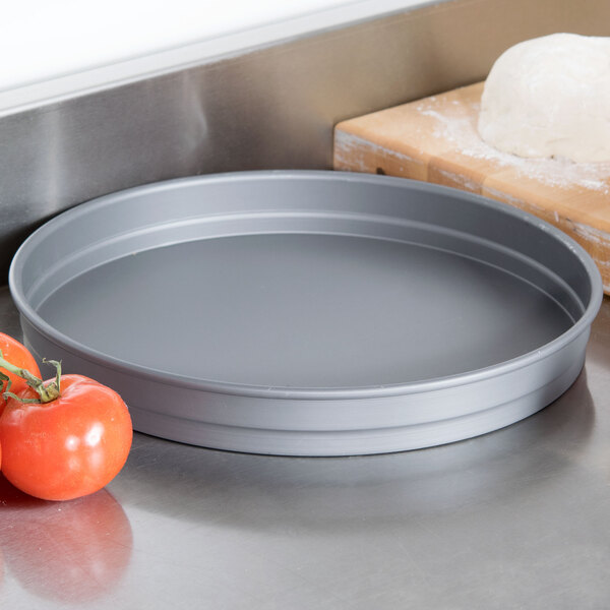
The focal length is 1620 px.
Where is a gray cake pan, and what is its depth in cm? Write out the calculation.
Position in the image: (310, 309)
Edges: (13, 293), (591, 321)
Apparent size = sqrt((591 - 13)**2 + (321 - 293)**2) = 579 px
True size ~ 37.3 cm
Depth = focal length * true size / apparent size = 1620 * 37.3 / 579 = 104.4 cm
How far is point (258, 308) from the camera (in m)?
1.047
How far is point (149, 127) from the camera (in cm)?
114.4
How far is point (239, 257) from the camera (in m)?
1.123
